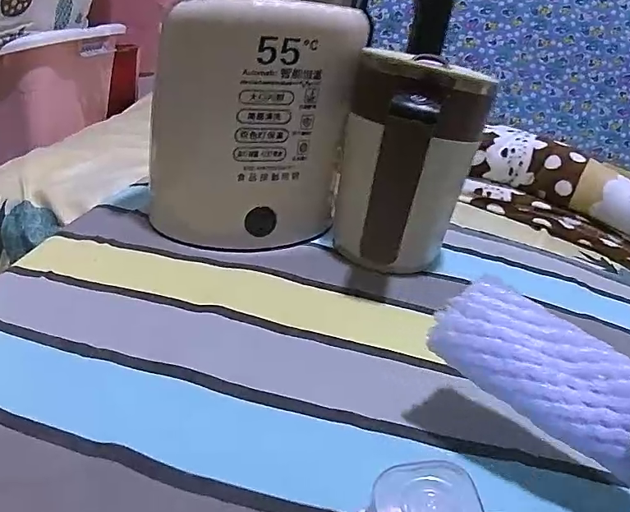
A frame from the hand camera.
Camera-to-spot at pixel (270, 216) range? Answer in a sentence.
The spot at pixel (270, 216) is at a depth of 32.1 centimeters.
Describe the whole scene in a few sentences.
A cream-coloured appliance marked 55°C stands beside a cream and brown cup-like container on a striped cloth of grey, yellow and blue. A pale, ridged, foam-like object reaches in from the right, and a clear plastic piece sits at the bottom edge. Behind them are a pink bin, brown fabric with white dots and a blue patterned backdrop.
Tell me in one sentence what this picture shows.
The picture shows a cream appliance and a brown and cream container standing on a striped cloth, with a pale ridged object at the right.
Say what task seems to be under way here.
It isn't clear what task is under way, as nothing in view is plainly being gripped or moved.
